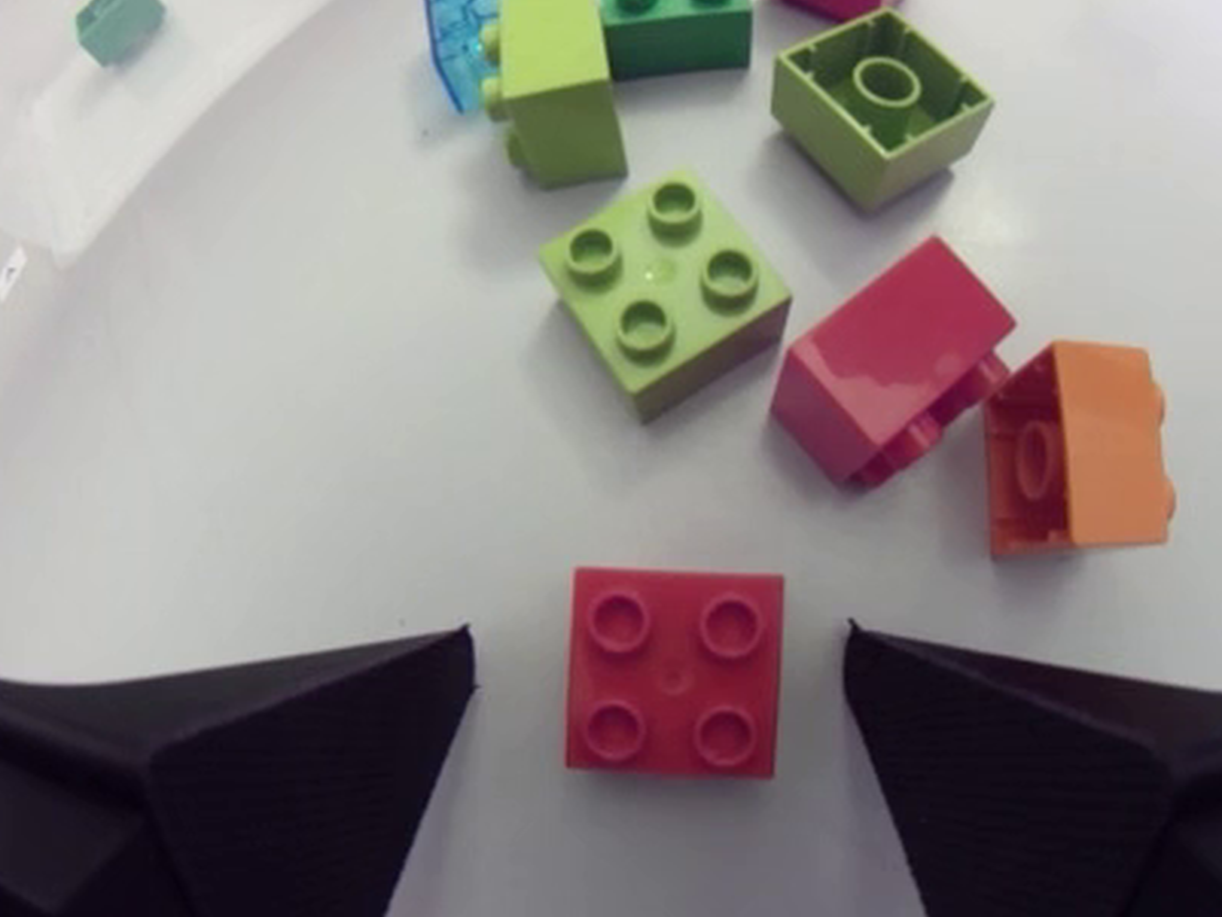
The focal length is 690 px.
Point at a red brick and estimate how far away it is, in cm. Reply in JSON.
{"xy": [671, 671], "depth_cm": 9.9}
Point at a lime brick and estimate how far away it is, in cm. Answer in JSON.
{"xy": [662, 275], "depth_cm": 11.1}
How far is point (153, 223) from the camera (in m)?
0.147
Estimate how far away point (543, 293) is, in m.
0.132
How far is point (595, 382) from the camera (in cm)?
12.8
